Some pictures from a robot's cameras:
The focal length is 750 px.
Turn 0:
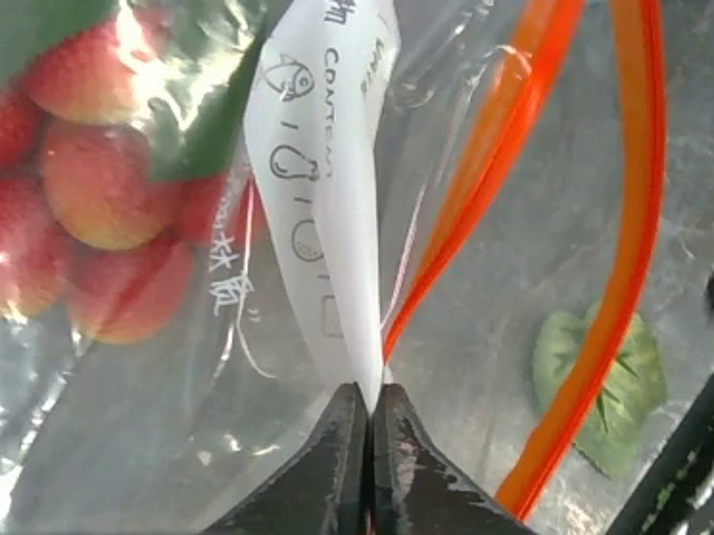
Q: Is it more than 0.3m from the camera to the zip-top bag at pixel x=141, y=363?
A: no
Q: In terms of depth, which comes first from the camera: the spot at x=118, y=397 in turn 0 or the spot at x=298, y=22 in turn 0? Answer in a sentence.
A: It's the spot at x=298, y=22 in turn 0.
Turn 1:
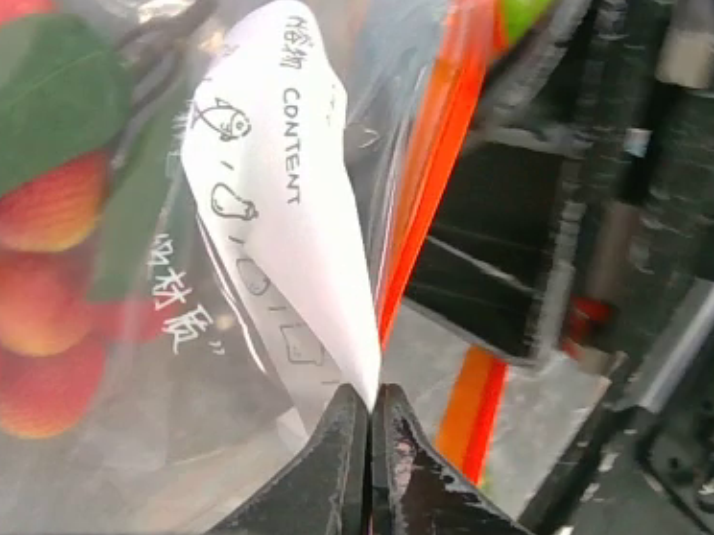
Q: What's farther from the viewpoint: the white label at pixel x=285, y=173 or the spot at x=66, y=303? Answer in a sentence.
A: That would be the spot at x=66, y=303.
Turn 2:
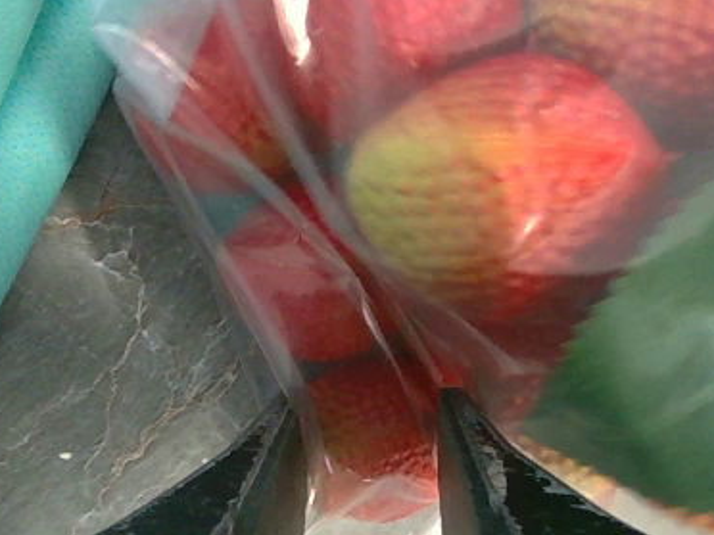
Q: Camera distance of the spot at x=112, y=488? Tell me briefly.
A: 0.151m, roughly.
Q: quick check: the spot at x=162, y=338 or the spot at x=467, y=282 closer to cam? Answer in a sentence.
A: I'd say the spot at x=467, y=282.
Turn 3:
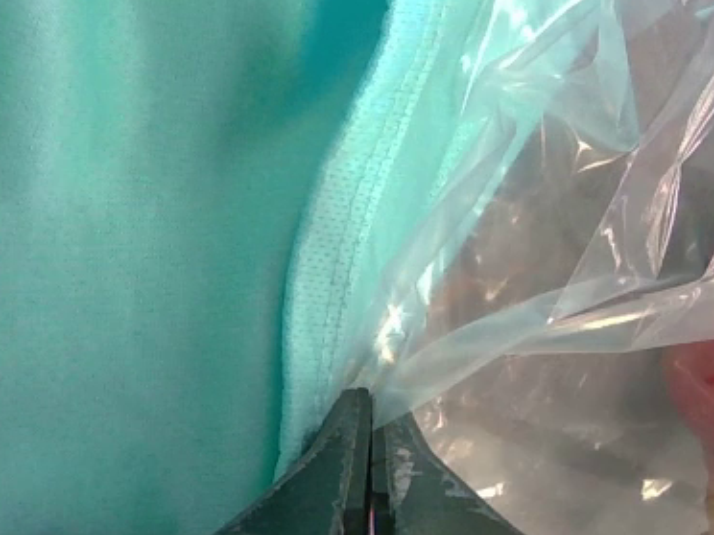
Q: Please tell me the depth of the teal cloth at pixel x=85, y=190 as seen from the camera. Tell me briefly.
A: Depth: 0.114m.
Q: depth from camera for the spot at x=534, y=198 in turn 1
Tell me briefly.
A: Maybe 0.179m.
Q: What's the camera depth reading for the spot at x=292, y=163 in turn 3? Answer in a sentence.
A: That's 0.128m.
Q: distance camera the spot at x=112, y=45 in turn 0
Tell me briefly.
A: About 0.181m.
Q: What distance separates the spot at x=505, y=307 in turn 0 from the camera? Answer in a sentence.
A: The spot at x=505, y=307 in turn 0 sits about 0.268m away.
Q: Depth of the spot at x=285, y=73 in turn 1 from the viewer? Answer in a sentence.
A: The spot at x=285, y=73 in turn 1 sits about 0.149m away.
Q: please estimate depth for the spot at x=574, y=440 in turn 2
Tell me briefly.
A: Estimated at 0.137m.
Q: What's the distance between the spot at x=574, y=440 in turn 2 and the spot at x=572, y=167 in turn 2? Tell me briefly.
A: approx 0.051m
